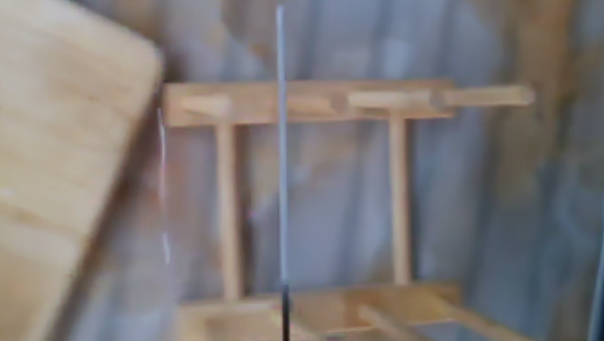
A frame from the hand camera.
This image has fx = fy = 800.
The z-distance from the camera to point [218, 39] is 16 in.
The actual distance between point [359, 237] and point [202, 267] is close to 4 in.
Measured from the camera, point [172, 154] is 16 in away.
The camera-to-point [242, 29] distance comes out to 16 in.
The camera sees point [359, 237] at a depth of 18 in.
